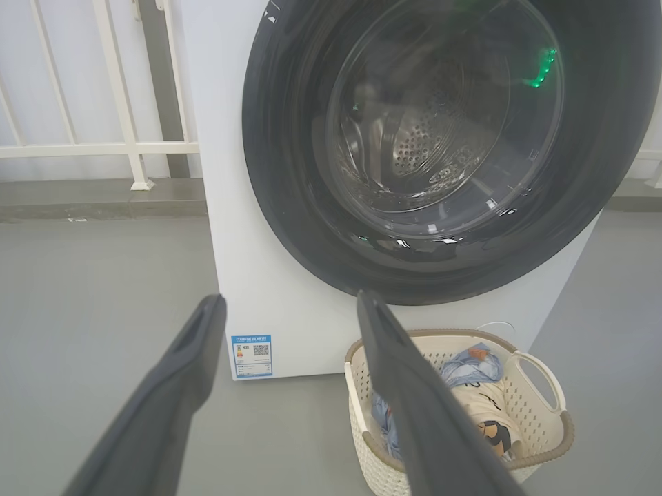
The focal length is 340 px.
The distance between the lens and point (455, 213) is 519 mm.
Of point (380, 448) and point (267, 80), the one sitting further away is point (380, 448).
Going straight from point (593, 470) to point (380, 448) covers 376 mm.
The depth of point (404, 170) is 493 mm.
The Euclidean distance from point (455, 213) to point (6, 67) measures 1354 mm.
The 3D distance between point (404, 170) and point (638, 397) comes to 629 mm.
